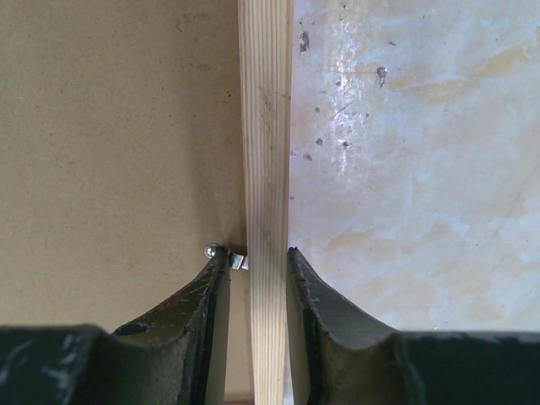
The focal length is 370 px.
[request] For the spot at pixel (244,213) and the spot at pixel (62,42), whose distance to the camera is larger?
[reply] spot at pixel (244,213)
[request] For the spot at pixel (148,51) and the spot at pixel (408,170), whose distance to the camera is larger?
[reply] spot at pixel (408,170)
[request] For the spot at pixel (312,285) and the spot at pixel (405,138), whose distance to the camera is larger?
[reply] spot at pixel (405,138)
[request] Now find how far the spot at pixel (147,164) is from the spot at pixel (408,170). Report lengths in cm. Leave out the unit.
[reply] 10.3
[request] i need the depth for the spot at pixel (147,164)
Report lengths in cm. Leave out the unit.
[reply] 13.8
